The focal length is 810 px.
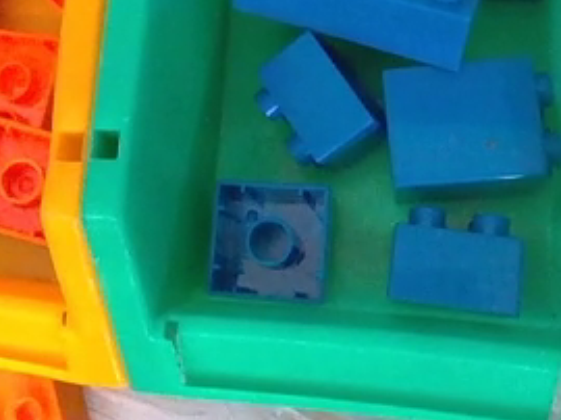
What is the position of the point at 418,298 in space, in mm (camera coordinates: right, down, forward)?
(33, 21, 207)

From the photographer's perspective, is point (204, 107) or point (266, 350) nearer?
point (266, 350)

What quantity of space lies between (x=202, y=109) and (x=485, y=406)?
4.16 inches

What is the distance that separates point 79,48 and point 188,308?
71 millimetres

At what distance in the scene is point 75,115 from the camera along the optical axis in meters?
0.18

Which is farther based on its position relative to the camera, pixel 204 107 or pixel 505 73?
pixel 204 107

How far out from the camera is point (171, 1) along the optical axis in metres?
0.20

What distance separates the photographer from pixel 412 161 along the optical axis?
0.21 meters

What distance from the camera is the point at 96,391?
25.5 centimetres

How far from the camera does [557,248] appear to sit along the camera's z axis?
22.5 centimetres

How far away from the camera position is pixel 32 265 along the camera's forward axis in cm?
25.8

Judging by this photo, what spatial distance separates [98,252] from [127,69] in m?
0.04

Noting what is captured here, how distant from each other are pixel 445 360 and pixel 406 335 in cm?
1.0

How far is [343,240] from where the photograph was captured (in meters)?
0.24

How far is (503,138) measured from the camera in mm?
209

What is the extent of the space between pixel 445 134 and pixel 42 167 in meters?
0.11

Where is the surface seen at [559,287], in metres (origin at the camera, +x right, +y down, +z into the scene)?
(0.073, 0.020, 0.222)

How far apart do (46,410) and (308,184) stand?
9.9cm

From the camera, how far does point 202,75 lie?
0.746 ft

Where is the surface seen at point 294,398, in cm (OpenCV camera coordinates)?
(0.3, 4.5, 20.7)
